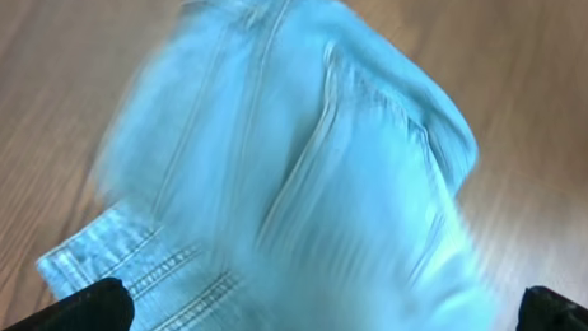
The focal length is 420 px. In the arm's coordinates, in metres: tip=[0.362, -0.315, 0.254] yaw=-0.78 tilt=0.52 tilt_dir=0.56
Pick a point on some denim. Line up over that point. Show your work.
Denim: at (279, 237)
Where the gripper would land: (283, 209)
Gap right in the image: about -0.004 m
Gap up in the image: about -0.024 m
Image right, in the arm's axes = (cos(yaw), sin(yaw)) = (cos(-0.78), sin(-0.78)) = (0.711, -0.703)
Image up, in the arm's axes = (-sin(yaw), cos(yaw)) = (0.703, 0.711)
Move = gap right * image right + gap up * image up = -0.004 * (0.711, -0.703) + (-0.024) * (0.703, 0.711) = (-0.020, -0.014) m
Goal = tip + move = (0.362, -0.315) + (-0.020, -0.014) = (0.342, -0.329) m
Distance to move = sqrt((-0.020)^2 + (-0.014)^2) = 0.024 m
Lined up before moving (within 0.02 m)? 0.024 >= 0.02, so no
